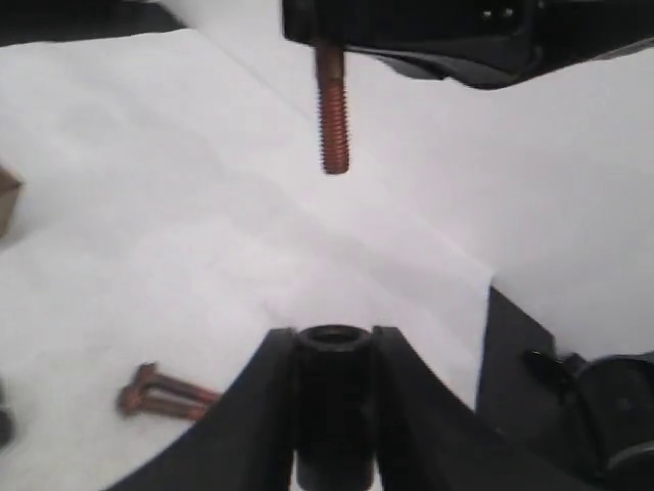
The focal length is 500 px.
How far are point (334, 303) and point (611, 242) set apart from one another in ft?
1.205

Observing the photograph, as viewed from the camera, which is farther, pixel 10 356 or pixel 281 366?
pixel 10 356

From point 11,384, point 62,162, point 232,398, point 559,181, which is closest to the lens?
point 232,398

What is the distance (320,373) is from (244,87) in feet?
2.148

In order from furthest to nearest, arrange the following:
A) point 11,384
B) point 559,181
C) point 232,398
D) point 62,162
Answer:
point 559,181 > point 62,162 > point 11,384 > point 232,398

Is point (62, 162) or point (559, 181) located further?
point (559, 181)

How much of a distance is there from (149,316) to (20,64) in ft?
1.064

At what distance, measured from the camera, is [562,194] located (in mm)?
621

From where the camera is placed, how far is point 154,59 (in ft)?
2.250

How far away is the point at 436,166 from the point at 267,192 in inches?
8.79

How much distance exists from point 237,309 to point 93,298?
116 millimetres

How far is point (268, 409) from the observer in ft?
0.268

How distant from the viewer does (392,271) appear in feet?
2.024

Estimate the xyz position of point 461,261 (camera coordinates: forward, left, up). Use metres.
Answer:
(0.703, -0.186, -0.052)

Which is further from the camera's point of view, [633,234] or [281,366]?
[633,234]

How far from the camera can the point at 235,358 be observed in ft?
1.318

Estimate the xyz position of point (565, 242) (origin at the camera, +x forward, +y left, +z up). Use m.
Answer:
(0.648, -0.303, -0.025)

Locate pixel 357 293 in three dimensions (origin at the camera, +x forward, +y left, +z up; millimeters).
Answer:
(547, -32, -75)

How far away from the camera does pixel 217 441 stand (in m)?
0.073

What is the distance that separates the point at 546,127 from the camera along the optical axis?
0.593m

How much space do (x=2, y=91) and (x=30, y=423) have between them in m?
0.336

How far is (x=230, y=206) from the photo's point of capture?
0.543 meters

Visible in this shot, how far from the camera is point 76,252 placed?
396mm
